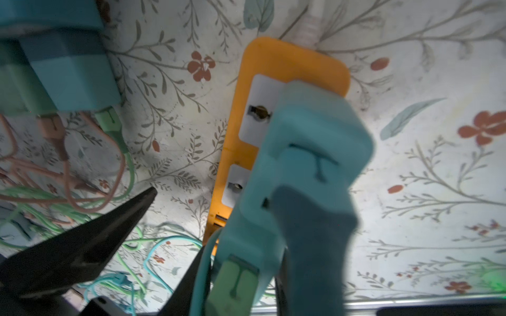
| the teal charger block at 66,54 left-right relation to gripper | Left |
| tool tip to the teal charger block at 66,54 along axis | 60 mm |
